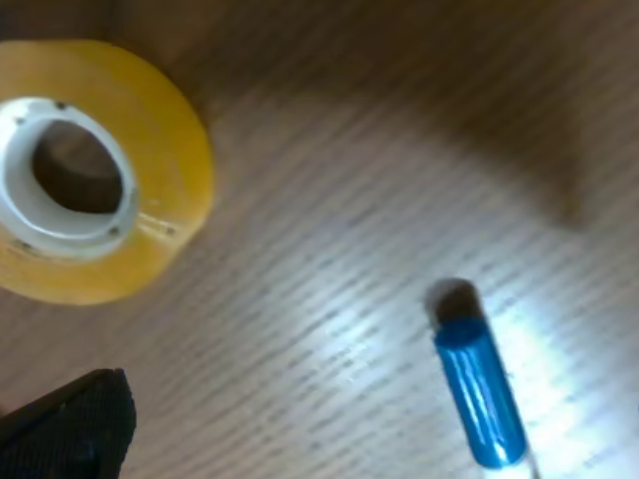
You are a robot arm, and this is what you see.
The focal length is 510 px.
how far ahead of the gripper tips is the tape roll near column 62, row 168 along its axis 40 millimeters
How do I reposition the tool tip sideways and up or down so it's aimed at the tape roll near column 62, row 168? left by 72 millimeters / up by 34 millimeters
